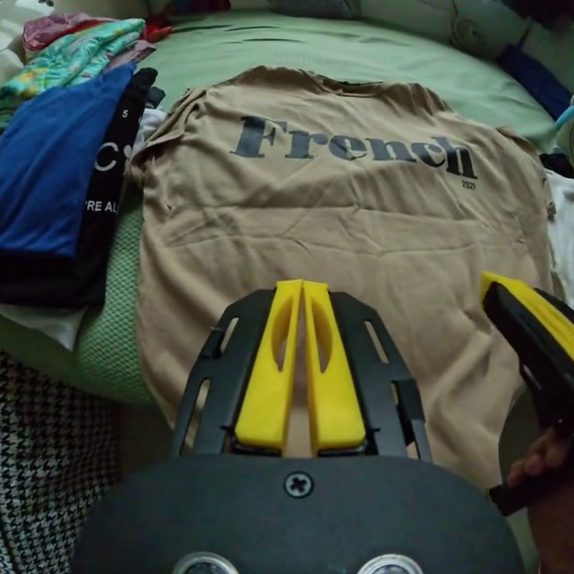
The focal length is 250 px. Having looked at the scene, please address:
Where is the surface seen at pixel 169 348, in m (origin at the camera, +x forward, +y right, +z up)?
(0.247, -0.128, -0.065)

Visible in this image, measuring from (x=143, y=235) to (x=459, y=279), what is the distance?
39.3cm

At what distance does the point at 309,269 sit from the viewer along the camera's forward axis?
0.868 ft

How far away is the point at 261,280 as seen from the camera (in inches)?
10.38

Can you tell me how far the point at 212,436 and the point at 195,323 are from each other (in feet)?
0.68

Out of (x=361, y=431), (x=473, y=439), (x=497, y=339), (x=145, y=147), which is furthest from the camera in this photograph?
(x=145, y=147)

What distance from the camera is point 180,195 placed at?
297mm

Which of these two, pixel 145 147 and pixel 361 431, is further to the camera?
pixel 145 147

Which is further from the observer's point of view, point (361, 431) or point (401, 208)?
point (401, 208)

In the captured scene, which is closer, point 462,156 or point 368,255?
point 368,255

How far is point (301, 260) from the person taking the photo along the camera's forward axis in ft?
0.88

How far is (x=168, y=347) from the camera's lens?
0.25 meters

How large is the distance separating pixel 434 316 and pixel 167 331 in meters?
0.29

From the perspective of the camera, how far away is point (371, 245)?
27.5 cm

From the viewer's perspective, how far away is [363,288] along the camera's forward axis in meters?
0.26

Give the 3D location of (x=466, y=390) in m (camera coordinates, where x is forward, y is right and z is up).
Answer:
(0.224, 0.208, -0.119)

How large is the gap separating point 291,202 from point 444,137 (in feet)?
1.07

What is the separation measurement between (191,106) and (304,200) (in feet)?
0.90

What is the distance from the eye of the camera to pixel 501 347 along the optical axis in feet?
0.75

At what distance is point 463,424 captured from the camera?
20.4 centimetres

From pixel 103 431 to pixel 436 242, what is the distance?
887mm

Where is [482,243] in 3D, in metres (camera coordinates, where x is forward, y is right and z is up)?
(0.273, 0.270, 0.063)

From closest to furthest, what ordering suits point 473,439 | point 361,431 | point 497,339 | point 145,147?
point 361,431 → point 473,439 → point 497,339 → point 145,147
